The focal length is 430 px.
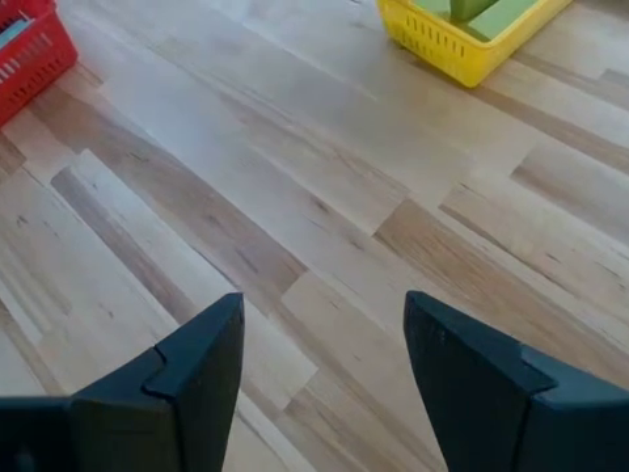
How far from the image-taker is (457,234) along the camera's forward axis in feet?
0.942

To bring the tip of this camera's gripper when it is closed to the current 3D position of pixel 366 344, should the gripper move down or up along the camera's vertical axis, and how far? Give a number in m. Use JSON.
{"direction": "down", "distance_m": 0.049}

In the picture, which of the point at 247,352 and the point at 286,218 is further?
the point at 286,218

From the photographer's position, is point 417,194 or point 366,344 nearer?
point 366,344

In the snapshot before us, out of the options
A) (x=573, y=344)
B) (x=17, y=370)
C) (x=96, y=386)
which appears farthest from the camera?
(x=17, y=370)

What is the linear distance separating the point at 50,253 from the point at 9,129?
0.510 feet

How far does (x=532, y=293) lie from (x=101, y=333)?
0.949 ft

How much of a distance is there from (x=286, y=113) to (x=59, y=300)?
0.230m

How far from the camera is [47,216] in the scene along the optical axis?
1.123 feet

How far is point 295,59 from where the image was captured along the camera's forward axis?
0.367m

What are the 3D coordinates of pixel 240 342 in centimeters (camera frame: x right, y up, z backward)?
(-1.7, -2.5, -9.7)

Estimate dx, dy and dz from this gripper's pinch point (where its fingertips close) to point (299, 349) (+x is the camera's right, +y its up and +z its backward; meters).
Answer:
(-0.014, -0.054, -0.163)

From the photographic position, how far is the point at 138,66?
1.296ft

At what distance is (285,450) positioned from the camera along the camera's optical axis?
250mm

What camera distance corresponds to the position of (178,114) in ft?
1.195

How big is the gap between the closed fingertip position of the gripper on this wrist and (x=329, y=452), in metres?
0.174

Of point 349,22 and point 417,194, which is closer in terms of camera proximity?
point 417,194

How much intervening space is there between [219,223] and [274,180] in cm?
5.3

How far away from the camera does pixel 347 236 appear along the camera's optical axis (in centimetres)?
29.7

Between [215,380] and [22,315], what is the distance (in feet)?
1.025

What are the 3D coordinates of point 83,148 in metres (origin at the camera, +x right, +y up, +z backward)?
(-0.206, 0.078, -0.366)

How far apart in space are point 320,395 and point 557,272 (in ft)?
0.538

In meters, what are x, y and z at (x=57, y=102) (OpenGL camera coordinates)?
(-0.248, 0.128, -0.393)

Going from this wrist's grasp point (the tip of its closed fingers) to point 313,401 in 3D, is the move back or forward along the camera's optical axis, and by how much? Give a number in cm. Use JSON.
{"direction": "forward", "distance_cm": 14.9}

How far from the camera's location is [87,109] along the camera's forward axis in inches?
15.12

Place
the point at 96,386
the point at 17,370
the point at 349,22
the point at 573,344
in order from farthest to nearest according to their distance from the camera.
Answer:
1. the point at 349,22
2. the point at 17,370
3. the point at 573,344
4. the point at 96,386

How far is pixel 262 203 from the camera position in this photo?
1.041ft
